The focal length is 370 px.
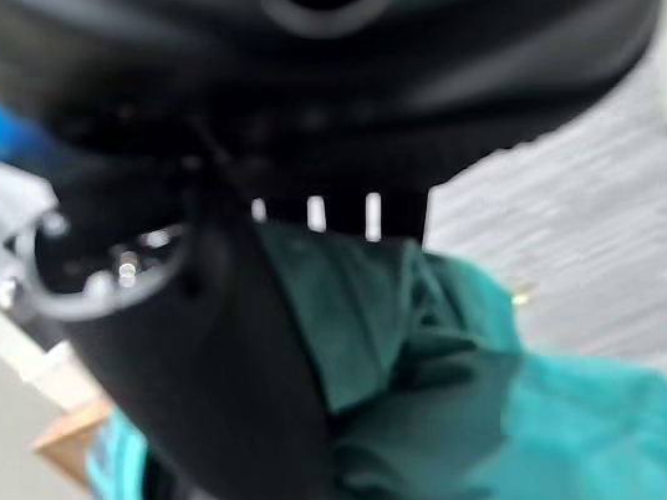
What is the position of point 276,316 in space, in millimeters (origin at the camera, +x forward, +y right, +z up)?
(62, -9, -11)

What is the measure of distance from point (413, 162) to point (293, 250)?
2.6 cm

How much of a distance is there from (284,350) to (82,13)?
51mm

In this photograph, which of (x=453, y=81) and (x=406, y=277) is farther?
(x=406, y=277)

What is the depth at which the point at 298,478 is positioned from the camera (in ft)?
0.227

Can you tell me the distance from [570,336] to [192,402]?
1032mm

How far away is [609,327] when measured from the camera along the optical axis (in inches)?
33.59

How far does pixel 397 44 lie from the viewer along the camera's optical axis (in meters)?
0.046

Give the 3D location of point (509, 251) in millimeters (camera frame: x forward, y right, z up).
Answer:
(1290, 608, -8)

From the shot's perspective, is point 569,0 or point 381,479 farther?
point 381,479

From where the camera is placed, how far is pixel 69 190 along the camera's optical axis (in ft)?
0.189

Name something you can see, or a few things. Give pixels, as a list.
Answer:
- teal cloth (489, 430)

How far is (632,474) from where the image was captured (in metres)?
0.074

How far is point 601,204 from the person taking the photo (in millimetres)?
1227

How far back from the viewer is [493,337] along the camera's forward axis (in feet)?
0.287

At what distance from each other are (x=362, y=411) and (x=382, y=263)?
0.098 feet

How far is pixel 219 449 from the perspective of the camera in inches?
2.50

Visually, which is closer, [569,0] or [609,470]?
[569,0]
